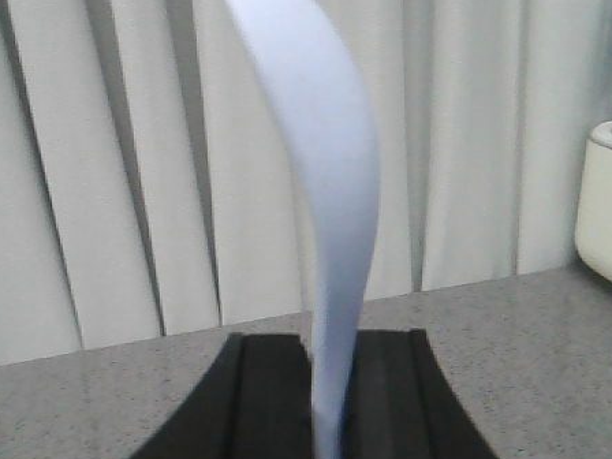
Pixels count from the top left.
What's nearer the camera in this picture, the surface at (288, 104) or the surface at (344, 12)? The surface at (288, 104).
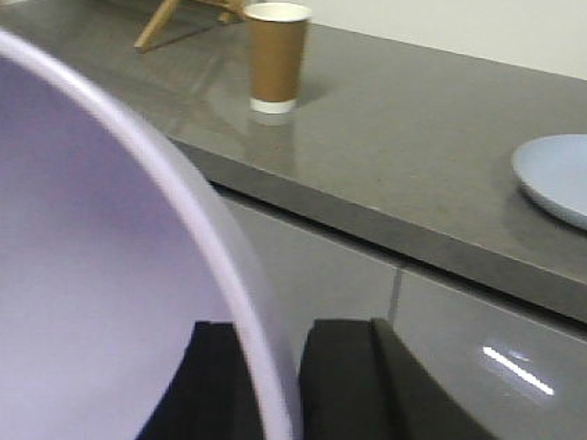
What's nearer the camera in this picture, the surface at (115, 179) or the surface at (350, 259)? The surface at (115, 179).
